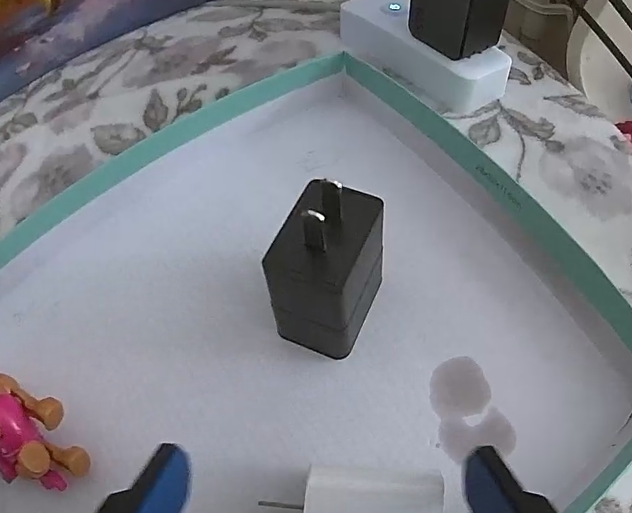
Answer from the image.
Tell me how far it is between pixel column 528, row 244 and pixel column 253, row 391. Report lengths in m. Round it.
0.13
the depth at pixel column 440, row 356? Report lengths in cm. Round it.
16
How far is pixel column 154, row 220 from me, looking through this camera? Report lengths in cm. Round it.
20
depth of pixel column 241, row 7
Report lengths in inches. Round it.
13
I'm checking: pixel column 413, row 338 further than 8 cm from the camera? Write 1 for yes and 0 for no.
1
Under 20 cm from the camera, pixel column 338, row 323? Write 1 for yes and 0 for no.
1
